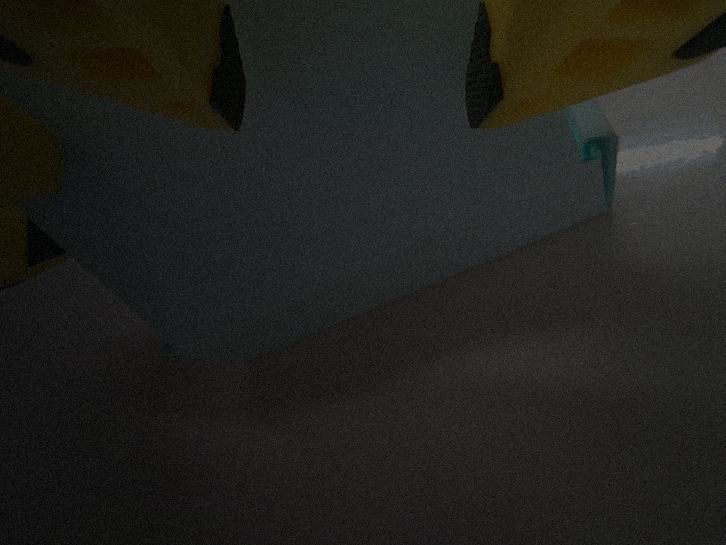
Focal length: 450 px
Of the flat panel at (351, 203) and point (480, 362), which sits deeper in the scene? point (480, 362)
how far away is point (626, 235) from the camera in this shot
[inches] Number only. 5.1
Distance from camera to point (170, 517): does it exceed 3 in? yes
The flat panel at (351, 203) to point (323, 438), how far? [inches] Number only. 3.6
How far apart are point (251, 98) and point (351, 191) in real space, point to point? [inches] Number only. 1.3
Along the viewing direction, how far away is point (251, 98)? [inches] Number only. 4.1
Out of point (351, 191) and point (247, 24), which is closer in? point (247, 24)
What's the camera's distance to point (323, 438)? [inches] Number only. 6.4
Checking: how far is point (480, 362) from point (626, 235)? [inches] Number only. 2.3
